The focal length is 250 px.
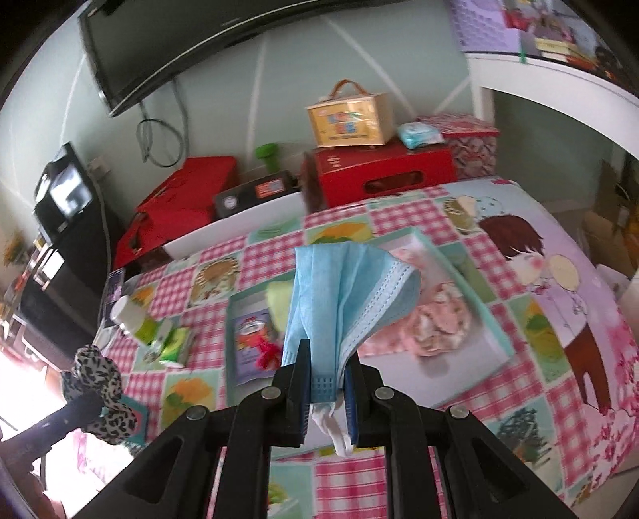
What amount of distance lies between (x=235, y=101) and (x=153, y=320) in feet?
2.130

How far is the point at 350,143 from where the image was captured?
56.5 centimetres

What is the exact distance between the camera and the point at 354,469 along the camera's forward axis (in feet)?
0.580

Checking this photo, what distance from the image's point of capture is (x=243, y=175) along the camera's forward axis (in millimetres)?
741

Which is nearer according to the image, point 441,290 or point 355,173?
point 441,290

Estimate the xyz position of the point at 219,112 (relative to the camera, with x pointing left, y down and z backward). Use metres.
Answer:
(0.326, -0.525, -0.578)

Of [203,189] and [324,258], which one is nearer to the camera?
[324,258]

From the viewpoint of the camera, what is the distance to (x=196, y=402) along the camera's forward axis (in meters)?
0.268

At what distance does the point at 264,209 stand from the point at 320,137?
0.924 ft

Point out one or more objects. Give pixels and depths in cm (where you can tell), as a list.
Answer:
- folded blue face mask (344,304): 11.1 cm
- scrunchie (96,383)
- small printed packet (250,339): 28.6 cm
- tray (459,359): 21.6 cm

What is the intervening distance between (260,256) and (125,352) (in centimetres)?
35.9

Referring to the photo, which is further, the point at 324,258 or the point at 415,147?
the point at 415,147

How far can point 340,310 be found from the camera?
11.0cm

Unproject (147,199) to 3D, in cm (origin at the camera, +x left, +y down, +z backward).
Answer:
(56.8, -26.5, -60.5)

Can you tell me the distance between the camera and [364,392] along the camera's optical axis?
0.081 meters

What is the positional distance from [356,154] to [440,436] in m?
0.608

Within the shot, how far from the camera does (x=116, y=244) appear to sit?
647 millimetres

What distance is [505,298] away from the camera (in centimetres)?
24.0
